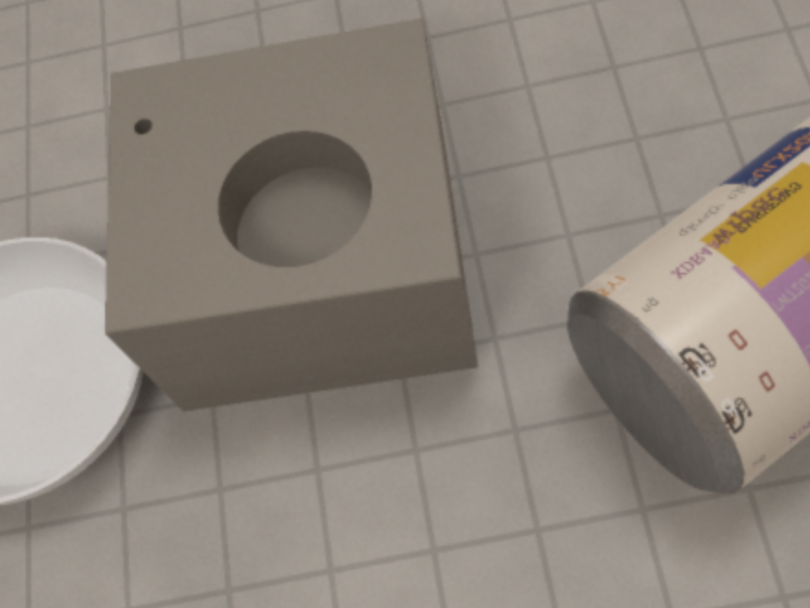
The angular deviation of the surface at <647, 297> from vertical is 68°.
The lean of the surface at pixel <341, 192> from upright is 90°.
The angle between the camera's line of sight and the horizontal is 64°.
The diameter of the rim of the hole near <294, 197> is 4 centimeters.
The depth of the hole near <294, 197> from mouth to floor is 2 centimeters.
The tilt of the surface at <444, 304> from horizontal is 90°.
